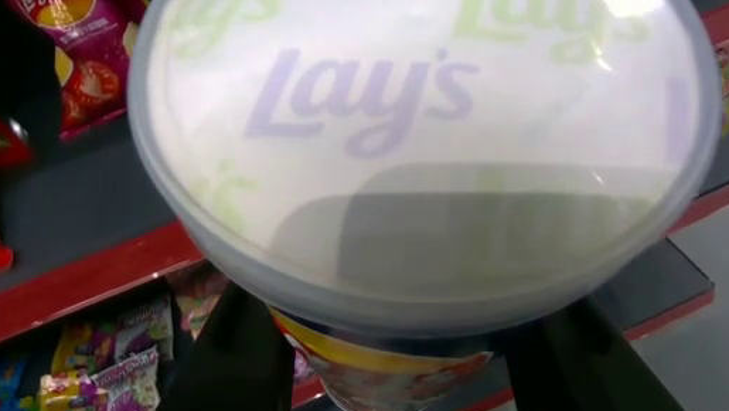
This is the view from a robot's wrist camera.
Input: Compared with pixel <674, 313>, is pixel <95, 210> closer to the camera?
A: No B: Yes
Output: B
Input: Depth estimate for pixel <159, 262>, please.
A: 38.0cm B: 69.4cm C: 20.8cm
Output: A
Input: Compare pixel <687, 373> with pixel <91, 170>: which one is closer to the camera?
A: pixel <91, 170> B: pixel <687, 373>
Output: A
Input: pixel <651, 284> vs pixel <102, 54>, which is further away
A: pixel <102, 54> B: pixel <651, 284>
Output: B
Input: Roughly how far is pixel <159, 262> from pixel <651, 284> in the actual scene?
A: 64.0cm B: 33.7cm C: 17.8cm D: 121.4cm
Output: D
Input: What's the length of the vector from pixel <687, 373> to pixel <95, 210>?
A: 133.6cm B: 74.1cm C: 241.0cm D: 434.8cm
Output: A
